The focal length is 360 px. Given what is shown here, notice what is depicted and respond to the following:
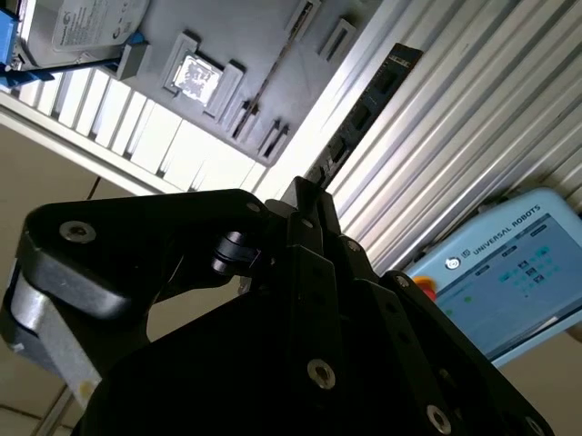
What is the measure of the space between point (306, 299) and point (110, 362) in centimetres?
4.0

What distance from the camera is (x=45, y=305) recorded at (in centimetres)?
7.1

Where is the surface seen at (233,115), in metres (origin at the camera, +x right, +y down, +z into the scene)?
(-0.056, -0.101, 0.357)

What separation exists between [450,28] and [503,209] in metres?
0.186

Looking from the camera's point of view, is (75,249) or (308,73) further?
(308,73)

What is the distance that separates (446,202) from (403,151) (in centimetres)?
8.3

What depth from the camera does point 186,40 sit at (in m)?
0.320

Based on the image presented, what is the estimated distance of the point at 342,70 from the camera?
342 mm

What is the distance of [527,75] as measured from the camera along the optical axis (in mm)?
340

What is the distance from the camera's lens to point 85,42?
0.253m

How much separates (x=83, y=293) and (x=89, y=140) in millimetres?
375

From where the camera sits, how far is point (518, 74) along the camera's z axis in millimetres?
339

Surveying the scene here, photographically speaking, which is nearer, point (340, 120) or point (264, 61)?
point (264, 61)

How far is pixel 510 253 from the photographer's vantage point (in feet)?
1.319

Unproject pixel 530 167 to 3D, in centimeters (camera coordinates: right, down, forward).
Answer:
(26.0, -5.4, 38.6)

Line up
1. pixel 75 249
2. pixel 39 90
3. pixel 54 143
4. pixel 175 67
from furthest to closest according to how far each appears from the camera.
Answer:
pixel 54 143 > pixel 39 90 > pixel 175 67 > pixel 75 249

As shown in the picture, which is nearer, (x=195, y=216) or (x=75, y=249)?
(x=75, y=249)

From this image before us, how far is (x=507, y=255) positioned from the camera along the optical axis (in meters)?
0.403

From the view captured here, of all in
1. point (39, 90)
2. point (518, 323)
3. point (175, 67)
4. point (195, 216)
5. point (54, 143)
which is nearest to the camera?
point (195, 216)

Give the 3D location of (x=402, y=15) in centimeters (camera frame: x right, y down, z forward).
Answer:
(10.0, -18.0, 31.8)

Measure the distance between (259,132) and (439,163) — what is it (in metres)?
0.195

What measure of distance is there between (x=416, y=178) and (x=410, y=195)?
0.069 feet

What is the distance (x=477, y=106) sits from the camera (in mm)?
355
